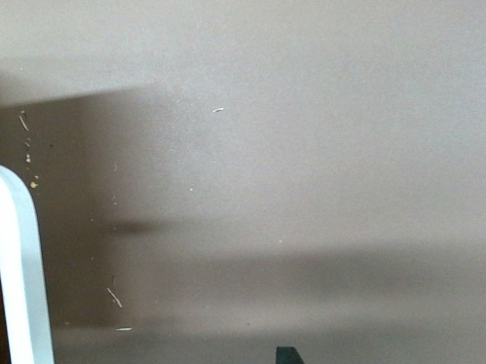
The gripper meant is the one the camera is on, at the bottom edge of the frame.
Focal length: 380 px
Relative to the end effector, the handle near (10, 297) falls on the left.
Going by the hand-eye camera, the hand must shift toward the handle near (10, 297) up.
